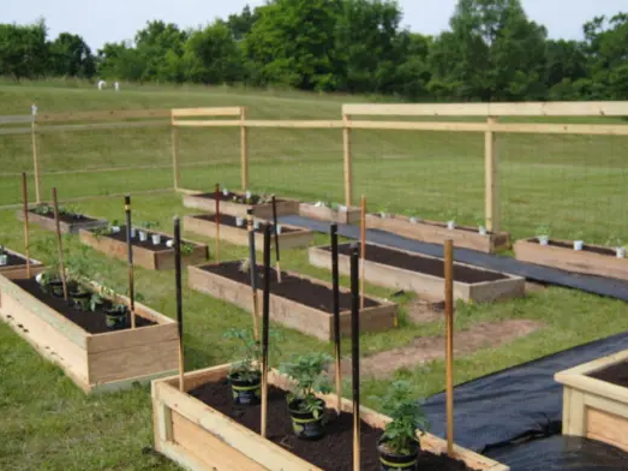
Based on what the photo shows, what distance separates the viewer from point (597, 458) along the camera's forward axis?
408 centimetres

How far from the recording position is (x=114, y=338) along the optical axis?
18.1 feet

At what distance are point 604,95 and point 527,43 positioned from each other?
15.9m

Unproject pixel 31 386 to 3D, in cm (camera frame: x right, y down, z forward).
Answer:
(-206, 110, 572)

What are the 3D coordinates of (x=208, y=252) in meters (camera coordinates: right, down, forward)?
(-1.35, 0.22, 9.99)

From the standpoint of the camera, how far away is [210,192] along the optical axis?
53.6 ft

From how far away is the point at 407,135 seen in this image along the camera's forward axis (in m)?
32.2

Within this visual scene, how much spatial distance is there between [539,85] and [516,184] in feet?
149

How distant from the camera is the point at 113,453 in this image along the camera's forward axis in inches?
179

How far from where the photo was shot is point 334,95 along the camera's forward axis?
5358 centimetres

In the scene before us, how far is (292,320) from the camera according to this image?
6956mm

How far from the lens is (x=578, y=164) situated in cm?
2581

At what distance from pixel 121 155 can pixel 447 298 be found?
2293cm

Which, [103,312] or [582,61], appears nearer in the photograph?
[103,312]

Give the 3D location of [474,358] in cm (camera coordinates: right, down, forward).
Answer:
(127, 97, 614)

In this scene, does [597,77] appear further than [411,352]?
Yes

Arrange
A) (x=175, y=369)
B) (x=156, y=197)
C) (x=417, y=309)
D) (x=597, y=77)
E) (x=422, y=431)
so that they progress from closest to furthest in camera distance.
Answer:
(x=422, y=431) < (x=175, y=369) < (x=417, y=309) < (x=156, y=197) < (x=597, y=77)

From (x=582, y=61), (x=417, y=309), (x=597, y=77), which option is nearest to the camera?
(x=417, y=309)

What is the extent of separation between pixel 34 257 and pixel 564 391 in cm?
791

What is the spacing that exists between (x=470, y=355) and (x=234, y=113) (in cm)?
1103

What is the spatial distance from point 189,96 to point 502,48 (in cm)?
3780

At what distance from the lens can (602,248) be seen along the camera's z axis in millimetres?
9188

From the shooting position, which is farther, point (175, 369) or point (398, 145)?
point (398, 145)
